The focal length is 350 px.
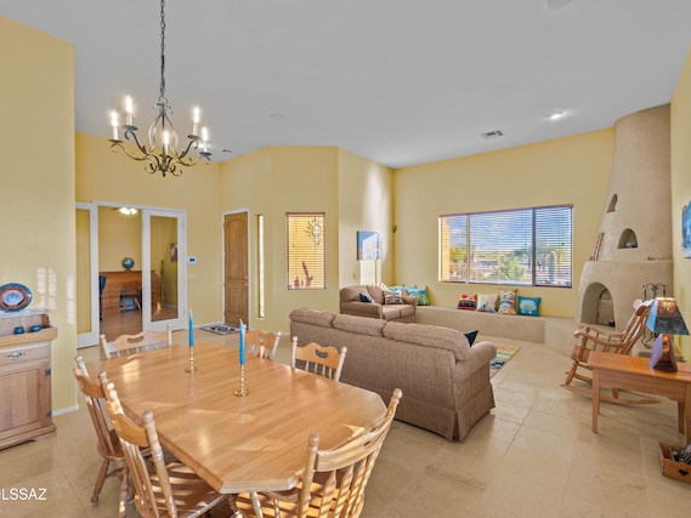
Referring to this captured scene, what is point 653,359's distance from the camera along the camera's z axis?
9.48ft

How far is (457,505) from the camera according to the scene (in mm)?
2159

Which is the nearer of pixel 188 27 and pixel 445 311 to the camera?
pixel 188 27

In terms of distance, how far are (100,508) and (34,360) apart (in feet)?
4.81

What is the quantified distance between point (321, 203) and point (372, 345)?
3.82m

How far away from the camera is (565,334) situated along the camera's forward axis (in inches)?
215

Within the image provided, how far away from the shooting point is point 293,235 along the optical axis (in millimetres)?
6480

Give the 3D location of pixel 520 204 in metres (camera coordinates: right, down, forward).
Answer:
(3.25, -1.02, 6.77)

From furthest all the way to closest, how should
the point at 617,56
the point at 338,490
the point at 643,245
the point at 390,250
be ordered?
the point at 390,250 → the point at 643,245 → the point at 617,56 → the point at 338,490

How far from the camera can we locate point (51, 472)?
238 centimetres

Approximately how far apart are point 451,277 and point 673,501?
18.1 ft

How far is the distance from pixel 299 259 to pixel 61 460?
4.45 m

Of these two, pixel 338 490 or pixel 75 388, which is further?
pixel 75 388

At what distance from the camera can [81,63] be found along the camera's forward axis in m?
3.57

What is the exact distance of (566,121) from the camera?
5.55 meters

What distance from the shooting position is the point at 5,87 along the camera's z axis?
9.47ft

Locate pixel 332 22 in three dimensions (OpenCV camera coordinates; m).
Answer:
(-0.12, -2.09, 3.12)

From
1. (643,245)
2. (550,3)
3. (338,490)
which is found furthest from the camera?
(643,245)

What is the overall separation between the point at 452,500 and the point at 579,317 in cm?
459

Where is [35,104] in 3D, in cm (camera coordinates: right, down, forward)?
(-278, -139, 305)

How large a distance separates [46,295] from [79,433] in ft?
4.17

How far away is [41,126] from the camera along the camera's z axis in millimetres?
3086

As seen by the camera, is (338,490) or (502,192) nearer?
(338,490)
